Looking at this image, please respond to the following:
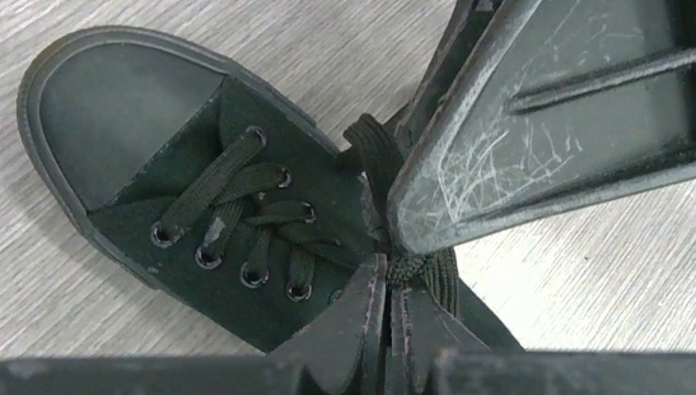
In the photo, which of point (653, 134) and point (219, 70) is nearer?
point (653, 134)

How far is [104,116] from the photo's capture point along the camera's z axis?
185 millimetres

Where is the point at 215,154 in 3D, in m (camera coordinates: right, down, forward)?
(-0.046, -0.015, 0.198)

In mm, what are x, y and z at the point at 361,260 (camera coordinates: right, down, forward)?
(6, 24, 210)

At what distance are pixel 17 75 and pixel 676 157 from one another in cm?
22.8

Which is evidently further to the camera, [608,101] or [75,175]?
[75,175]

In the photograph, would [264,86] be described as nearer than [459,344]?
No

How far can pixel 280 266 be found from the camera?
198 mm

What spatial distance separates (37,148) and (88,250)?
2.07 inches

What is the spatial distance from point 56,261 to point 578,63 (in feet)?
0.653

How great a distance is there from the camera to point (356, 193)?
22.4cm

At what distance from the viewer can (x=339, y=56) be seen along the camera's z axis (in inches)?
10.24

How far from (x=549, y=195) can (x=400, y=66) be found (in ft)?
0.554

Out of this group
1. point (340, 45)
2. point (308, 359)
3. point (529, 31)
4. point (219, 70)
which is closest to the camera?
point (308, 359)

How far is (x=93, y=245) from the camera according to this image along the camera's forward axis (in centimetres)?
20.4

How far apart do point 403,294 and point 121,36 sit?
0.451 feet

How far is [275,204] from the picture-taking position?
0.199 m

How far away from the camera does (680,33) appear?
113 mm

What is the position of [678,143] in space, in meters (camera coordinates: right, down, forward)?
(0.074, -0.012, 0.117)

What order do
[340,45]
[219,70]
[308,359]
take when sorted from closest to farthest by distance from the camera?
[308,359] → [219,70] → [340,45]

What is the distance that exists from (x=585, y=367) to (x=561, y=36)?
94 mm

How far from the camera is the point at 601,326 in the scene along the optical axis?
0.956ft

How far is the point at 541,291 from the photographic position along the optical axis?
0.282m
